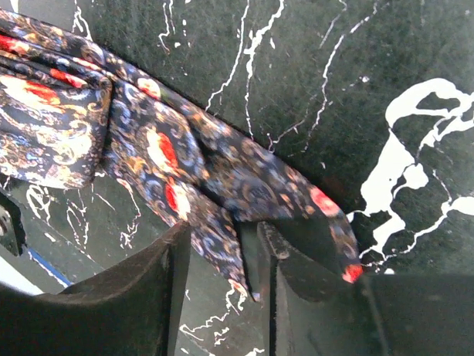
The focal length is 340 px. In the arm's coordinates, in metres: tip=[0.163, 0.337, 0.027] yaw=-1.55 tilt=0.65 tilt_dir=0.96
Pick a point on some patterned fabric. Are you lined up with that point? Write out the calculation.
Patterned fabric: at (44, 96)
Where the gripper would land if lowered vertically: (230, 220)
Gap right in the picture ≈ -0.067 m
Gap up in the picture ≈ 0.055 m
Picture right, in the arm's axes = (cos(yaw), sin(yaw)) = (cos(-1.55), sin(-1.55)) = (0.021, -1.000)
Picture up, in the arm's axes = (-sin(yaw), cos(yaw)) = (1.000, 0.021)
Move = gap right · picture right + gap up · picture up = -0.067 · (0.021, -1.000) + 0.055 · (1.000, 0.021) = (0.054, 0.068) m
Target = tip + move = (0.163, 0.337) + (0.054, 0.068) = (0.217, 0.405) m
Distance to move = √(0.054² + 0.068²) = 0.087 m
Lined up (within 0.02 m)? 0.087 ≥ 0.02, so no
